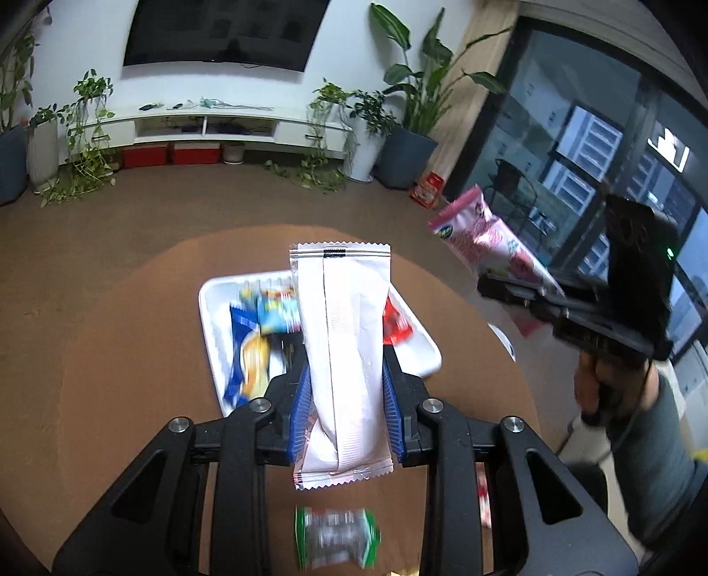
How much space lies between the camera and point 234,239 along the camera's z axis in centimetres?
50.1

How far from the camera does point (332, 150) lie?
6.000ft

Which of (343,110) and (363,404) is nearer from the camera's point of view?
(363,404)

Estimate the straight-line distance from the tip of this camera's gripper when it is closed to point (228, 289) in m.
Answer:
0.28

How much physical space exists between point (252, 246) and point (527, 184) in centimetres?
269.9

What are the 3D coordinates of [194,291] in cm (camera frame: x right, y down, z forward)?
(-23.7, 1.0, 38.4)

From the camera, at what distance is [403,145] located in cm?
189.5

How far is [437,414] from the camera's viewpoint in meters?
0.07

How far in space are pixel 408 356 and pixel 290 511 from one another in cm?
27.5

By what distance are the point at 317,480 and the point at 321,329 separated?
2.44 inches

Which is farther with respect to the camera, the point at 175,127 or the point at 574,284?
the point at 175,127

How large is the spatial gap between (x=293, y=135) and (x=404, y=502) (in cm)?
193.7

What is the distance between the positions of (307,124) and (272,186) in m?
0.50

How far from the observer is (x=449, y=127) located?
1973 millimetres

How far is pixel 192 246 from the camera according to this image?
1.476ft

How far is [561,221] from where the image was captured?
78.19 inches

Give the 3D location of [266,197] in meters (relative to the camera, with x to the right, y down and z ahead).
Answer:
(-0.469, -0.524, 1.538)

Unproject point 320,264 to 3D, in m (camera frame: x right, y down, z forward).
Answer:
(-0.009, -0.008, 0.100)

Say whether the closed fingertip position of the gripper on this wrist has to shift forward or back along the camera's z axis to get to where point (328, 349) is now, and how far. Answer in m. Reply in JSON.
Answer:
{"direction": "back", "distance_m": 0.032}

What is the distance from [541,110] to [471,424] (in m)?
3.39

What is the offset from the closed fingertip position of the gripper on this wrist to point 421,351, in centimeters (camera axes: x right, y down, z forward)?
(11.5, 6.3, 26.0)

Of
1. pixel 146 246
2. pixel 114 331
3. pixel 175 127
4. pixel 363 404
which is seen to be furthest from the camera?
pixel 175 127

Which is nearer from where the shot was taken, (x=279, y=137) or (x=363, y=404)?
(x=363, y=404)

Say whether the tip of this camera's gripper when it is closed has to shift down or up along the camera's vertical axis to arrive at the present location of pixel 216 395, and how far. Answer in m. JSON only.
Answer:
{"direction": "down", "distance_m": 0.100}

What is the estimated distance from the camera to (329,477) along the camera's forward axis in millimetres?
90

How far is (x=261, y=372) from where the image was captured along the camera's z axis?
0.28 m

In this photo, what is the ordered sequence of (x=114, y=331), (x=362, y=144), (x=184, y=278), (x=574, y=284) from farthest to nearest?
(x=362, y=144) → (x=184, y=278) → (x=114, y=331) → (x=574, y=284)
